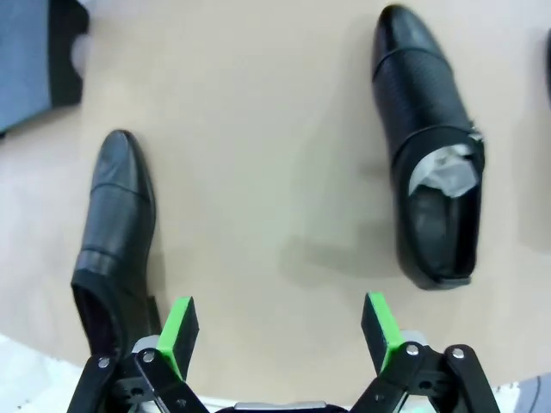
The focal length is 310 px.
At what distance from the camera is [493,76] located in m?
0.260

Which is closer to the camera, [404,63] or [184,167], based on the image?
[404,63]

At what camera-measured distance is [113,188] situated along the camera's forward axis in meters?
0.305

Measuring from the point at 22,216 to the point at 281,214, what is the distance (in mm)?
441

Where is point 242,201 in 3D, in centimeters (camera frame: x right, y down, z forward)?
(-3.5, -1.2, 32.4)

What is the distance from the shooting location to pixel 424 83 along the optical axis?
224 millimetres

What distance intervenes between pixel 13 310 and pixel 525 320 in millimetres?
826

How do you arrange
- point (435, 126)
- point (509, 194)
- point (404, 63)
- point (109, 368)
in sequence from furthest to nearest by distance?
point (509, 194), point (404, 63), point (435, 126), point (109, 368)

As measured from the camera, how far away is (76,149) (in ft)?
1.207

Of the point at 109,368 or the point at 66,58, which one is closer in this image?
the point at 109,368

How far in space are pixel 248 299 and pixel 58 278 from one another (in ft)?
1.010

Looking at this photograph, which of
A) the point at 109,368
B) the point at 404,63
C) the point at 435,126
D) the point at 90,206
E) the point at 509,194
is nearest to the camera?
the point at 109,368

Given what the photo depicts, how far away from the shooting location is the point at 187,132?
1.088 feet

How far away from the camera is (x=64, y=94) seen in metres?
0.328

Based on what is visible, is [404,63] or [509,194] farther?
[509,194]

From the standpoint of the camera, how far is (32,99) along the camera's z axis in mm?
307

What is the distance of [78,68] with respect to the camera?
35.6cm

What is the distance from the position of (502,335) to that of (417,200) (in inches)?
8.54

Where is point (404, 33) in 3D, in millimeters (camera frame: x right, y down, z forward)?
(120, -167, 239)

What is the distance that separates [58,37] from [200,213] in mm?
321

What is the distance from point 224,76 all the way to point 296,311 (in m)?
0.267

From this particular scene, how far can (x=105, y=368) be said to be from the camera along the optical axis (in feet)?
0.264

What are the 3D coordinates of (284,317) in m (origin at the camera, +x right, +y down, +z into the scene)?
(0.010, 0.112, 0.322)
